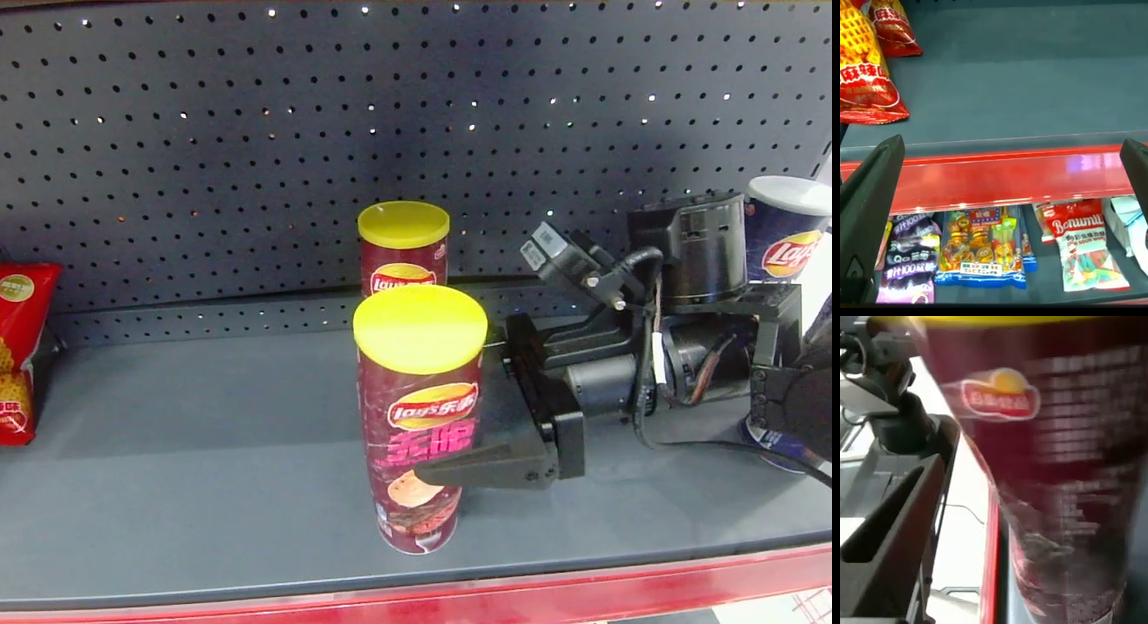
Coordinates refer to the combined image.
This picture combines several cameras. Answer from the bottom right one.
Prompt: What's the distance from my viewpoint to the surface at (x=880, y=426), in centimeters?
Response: Roughly 51.3 cm

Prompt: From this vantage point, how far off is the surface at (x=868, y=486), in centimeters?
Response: Roughly 52.9 cm

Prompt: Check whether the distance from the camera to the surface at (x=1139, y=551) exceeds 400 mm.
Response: No

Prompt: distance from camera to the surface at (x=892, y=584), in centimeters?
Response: Roughly 8.7 cm

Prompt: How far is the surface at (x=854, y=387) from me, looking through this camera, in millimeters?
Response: Roughly 445 mm

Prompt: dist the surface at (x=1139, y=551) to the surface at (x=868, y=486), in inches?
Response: Roughly 16.8 in

